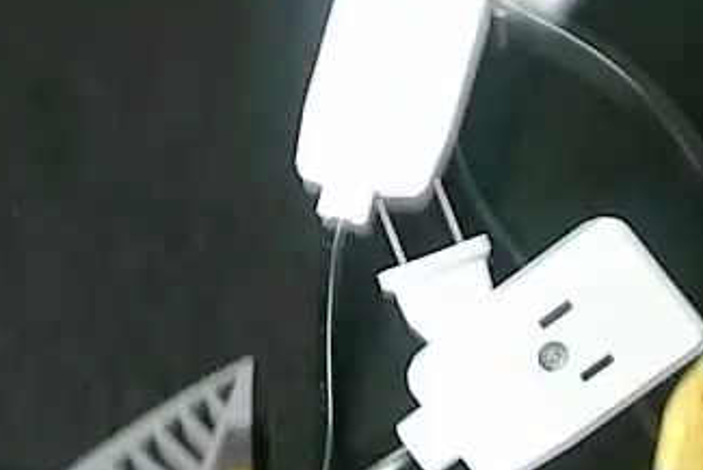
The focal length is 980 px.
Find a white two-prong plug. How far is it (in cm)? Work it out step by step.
Pixel: (533, 360)
Opposite edges: (416, 397), (650, 254)
Size in pixels = sqrt((650 - 416)^2 + (397 - 254)^2) = 274 px
Real size: about 5.3 cm
Depth = focal length * real size / size in pixels = 980 * 5.3 / 274 = 19.0 cm
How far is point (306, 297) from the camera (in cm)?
21.9
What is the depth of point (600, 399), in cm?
18.3
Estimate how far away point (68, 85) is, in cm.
24.1
